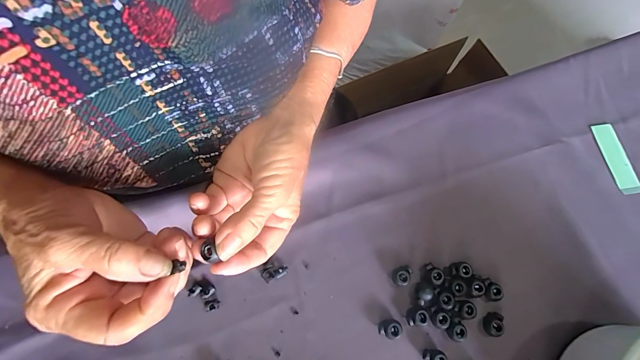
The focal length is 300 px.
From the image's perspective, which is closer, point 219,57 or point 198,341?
point 219,57

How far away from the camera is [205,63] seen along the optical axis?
18.9cm

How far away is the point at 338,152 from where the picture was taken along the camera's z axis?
0.303 metres

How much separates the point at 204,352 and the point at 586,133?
0.444 meters

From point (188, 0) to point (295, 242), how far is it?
7.90 inches

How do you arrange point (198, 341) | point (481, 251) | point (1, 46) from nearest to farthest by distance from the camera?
point (1, 46) → point (198, 341) → point (481, 251)

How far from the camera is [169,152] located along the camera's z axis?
235mm

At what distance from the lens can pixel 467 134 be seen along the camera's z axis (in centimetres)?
33.2

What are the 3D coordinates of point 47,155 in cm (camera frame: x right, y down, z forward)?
(-17.5, -1.6, 19.6)

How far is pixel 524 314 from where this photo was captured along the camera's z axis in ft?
0.887

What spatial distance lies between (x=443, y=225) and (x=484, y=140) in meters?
0.110

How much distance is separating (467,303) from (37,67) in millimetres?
334

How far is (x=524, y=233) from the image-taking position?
0.296 m

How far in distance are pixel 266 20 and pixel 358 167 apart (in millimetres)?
156

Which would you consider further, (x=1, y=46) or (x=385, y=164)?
(x=385, y=164)

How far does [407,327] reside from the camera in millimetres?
263

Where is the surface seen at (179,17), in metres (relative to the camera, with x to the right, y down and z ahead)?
(-0.076, -0.088, 0.166)

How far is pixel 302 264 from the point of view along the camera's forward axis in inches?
10.91

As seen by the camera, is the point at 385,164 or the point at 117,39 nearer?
the point at 117,39

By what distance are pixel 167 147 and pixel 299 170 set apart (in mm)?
103

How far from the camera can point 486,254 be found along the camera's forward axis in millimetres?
287

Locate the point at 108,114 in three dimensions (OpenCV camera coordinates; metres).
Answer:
(-0.133, -0.041, 0.191)

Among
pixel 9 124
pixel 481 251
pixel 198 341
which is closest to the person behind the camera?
pixel 9 124
